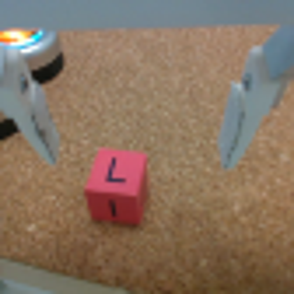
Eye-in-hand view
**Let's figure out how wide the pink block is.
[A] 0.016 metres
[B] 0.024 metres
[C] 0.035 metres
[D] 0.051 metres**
C

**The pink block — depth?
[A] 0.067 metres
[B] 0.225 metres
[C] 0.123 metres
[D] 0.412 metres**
B

